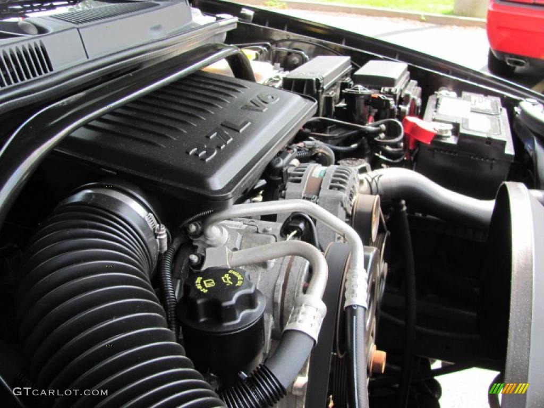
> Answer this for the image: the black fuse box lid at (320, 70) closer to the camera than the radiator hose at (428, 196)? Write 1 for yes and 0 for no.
0
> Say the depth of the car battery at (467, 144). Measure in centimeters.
149.6 cm
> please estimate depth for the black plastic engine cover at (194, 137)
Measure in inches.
41.3 in
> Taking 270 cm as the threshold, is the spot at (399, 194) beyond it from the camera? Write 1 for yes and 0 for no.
0
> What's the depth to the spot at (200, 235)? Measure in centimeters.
106.0 cm
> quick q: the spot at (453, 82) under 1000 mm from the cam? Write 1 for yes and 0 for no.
0
